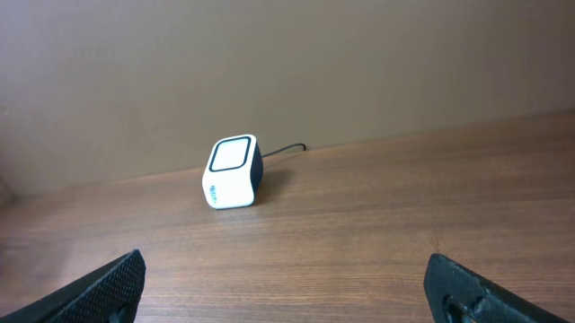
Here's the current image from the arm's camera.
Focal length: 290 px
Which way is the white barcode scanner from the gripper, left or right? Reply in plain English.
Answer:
Left, as far as I can tell.
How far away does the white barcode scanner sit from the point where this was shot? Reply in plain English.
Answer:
The white barcode scanner sits about 49.2 cm away.
